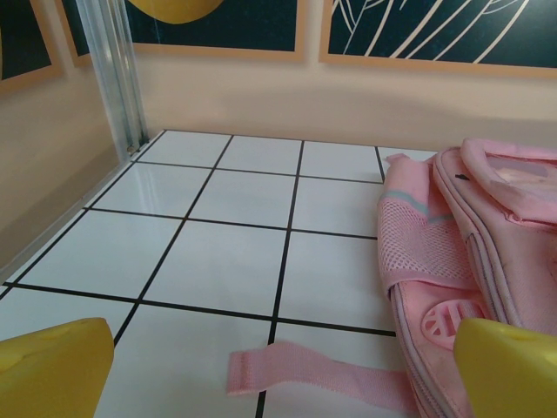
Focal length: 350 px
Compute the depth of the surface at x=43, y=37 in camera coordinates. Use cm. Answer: 35.8 centimetres
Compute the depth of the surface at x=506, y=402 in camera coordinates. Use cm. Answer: 7.6 centimetres
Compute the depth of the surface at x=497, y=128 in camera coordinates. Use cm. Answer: 44.2 centimetres
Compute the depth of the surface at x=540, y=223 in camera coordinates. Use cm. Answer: 21.1 centimetres
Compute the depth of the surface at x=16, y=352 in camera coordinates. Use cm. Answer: 7.1 centimetres
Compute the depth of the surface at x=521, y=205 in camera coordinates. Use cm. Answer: 21.4 centimetres
